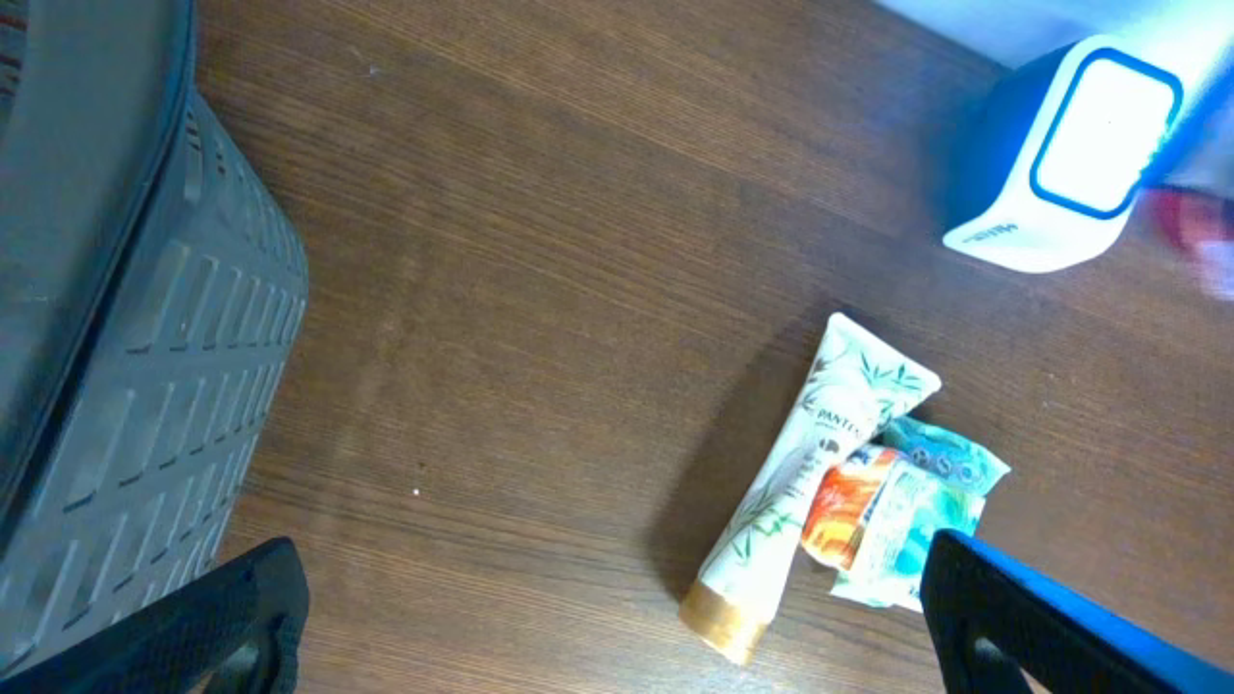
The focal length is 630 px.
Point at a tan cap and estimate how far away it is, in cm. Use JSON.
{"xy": [729, 629], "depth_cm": 35.6}
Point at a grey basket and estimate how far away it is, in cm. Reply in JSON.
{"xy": [130, 492], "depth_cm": 16.5}
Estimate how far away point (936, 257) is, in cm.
43.3
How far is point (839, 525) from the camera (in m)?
0.37
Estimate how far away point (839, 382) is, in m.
0.38
